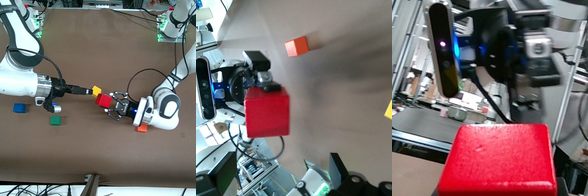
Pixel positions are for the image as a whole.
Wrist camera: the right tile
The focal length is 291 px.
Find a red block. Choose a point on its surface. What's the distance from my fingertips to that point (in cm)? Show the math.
Where the fingertips would meet: pixel (501, 192), depth ~ 16.4 cm
Red block: pixel (497, 189), depth ~ 12.0 cm
Forward = object depth - fingertip depth = 12.0 - 16.4 = -4.4 cm
Right of the fingertips ~ 0.1 cm
Down from the fingertips ~ -1.8 cm
Straight-line distance = sqrt(forward**2 + right**2 + down**2) = sqrt((-4.4)**2 + 0.1**2 + (-1.8)**2) = 4.8 cm
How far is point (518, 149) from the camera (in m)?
0.141
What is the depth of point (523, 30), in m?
0.301
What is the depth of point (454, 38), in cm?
25.6
